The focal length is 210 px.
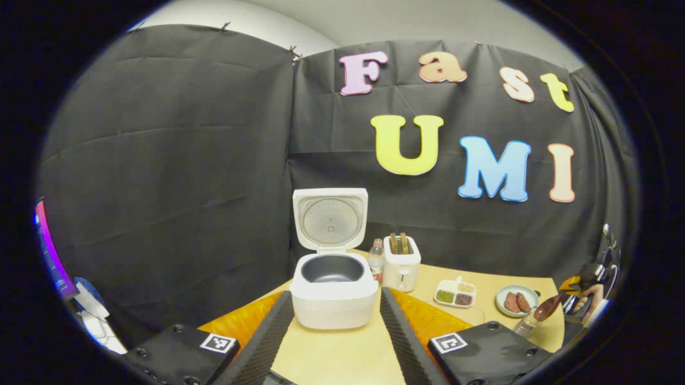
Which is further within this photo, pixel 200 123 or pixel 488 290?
pixel 200 123

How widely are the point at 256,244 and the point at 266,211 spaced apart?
0.239 m

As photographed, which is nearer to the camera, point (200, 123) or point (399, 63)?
point (200, 123)

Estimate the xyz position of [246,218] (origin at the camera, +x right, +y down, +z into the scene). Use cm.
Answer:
(-55.2, 16.3, 105.9)

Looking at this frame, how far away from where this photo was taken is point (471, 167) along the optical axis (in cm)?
85.2

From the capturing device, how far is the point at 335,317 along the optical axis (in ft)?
1.643

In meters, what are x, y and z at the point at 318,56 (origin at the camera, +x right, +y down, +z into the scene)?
(-0.180, -1.202, 1.214)

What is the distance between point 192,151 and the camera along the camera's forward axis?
0.745 metres

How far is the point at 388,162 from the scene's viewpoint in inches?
41.61

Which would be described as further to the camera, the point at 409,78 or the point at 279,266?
the point at 279,266

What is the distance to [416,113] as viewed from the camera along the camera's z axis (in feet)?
3.133

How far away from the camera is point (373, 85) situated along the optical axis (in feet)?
3.450

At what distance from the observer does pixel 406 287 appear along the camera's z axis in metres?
0.721

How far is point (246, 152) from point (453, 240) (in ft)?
4.170

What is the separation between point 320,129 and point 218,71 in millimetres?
792

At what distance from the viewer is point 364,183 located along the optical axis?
1.147 m

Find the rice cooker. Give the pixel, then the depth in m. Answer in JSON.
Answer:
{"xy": [331, 284], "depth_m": 0.535}

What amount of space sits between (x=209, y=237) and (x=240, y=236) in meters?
0.199
